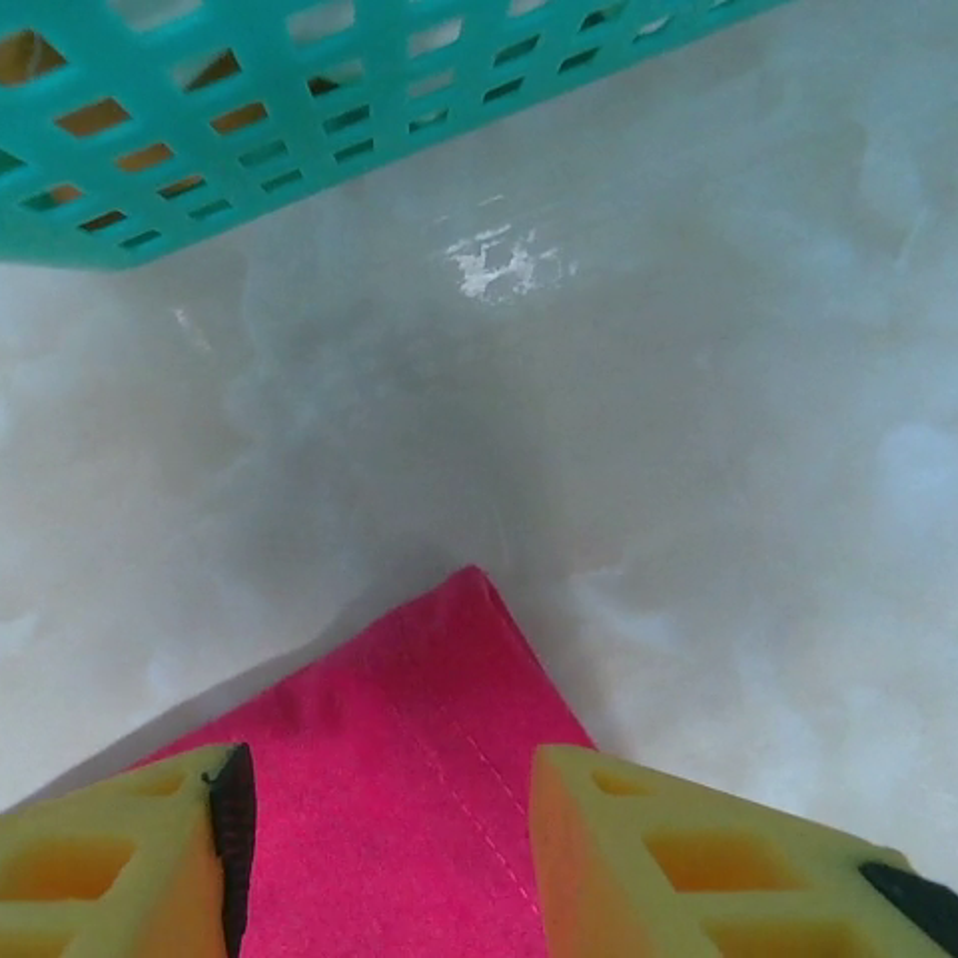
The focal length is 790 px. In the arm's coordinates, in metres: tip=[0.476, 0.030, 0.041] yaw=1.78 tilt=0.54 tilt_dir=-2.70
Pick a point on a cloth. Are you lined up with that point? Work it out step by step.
Cloth: at (392, 749)
Spot straight below the gripper: (414, 729)
Gap right in the picture ~ -0.003 m
Gap up in the picture ~ -0.003 m
Picture right, in the arm's axes = (cos(yaw), sin(yaw)) = (cos(1.78), sin(1.78)) = (-0.208, 0.978)
Picture up, in the arm's axes = (-sin(yaw), cos(yaw)) = (-0.978, -0.208)
Move = gap right * picture right + gap up * picture up = -0.003 * (-0.208, 0.978) + (-0.003) * (-0.978, -0.208) = (0.004, -0.002) m
Target = tip + move = (0.476, 0.030) + (0.004, -0.002) = (0.480, 0.028) m
Distance to move = sqrt(0.004**2 + (-0.002)**2) = 0.004 m
Lined up (within 0.02 m)? 0.004 < 0.02, so yes
